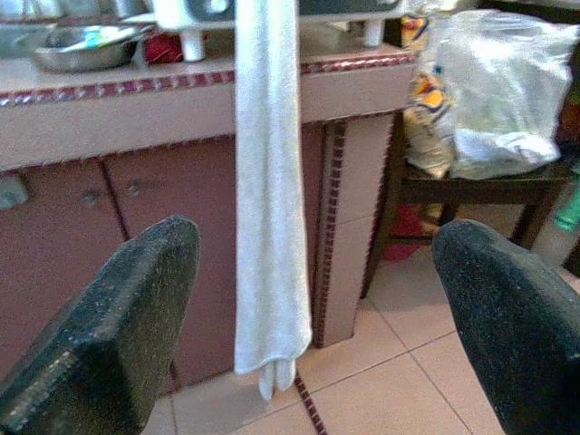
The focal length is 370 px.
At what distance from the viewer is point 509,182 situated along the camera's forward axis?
81.5 centimetres

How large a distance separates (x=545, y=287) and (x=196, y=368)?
87.7cm

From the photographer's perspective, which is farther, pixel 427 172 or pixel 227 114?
pixel 427 172

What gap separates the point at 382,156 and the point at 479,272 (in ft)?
1.92

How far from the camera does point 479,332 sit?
0.261 ft

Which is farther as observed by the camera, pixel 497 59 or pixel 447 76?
pixel 447 76

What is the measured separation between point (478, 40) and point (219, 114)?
658 millimetres

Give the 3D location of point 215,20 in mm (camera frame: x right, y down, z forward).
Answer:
(-85, -223, 419)

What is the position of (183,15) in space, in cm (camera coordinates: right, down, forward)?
(-11.8, -22.2, 40.7)

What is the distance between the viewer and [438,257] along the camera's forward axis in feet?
0.33

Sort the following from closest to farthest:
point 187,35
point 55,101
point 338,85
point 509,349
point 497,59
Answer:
point 509,349, point 55,101, point 187,35, point 338,85, point 497,59

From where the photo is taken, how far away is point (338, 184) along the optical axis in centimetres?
63.9

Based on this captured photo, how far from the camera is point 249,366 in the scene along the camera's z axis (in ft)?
2.29

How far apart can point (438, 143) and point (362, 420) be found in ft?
2.11

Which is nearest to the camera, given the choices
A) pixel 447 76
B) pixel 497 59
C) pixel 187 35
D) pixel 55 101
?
pixel 55 101

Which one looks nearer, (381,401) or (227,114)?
(227,114)

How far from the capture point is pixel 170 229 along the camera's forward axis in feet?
0.28

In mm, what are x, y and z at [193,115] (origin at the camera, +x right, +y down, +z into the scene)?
(-113, -117, 435)

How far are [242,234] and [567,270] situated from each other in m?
1.15

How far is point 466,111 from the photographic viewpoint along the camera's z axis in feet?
2.69

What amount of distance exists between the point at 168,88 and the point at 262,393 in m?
0.67

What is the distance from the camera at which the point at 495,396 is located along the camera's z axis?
7.5cm

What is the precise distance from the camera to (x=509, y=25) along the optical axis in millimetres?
748
